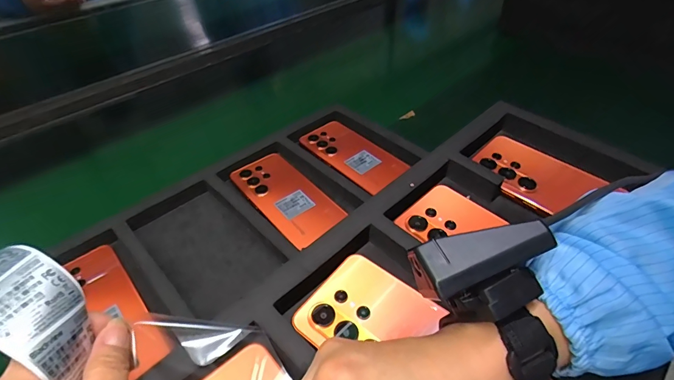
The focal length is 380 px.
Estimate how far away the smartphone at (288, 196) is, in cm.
47.0
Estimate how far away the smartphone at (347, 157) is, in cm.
53.6
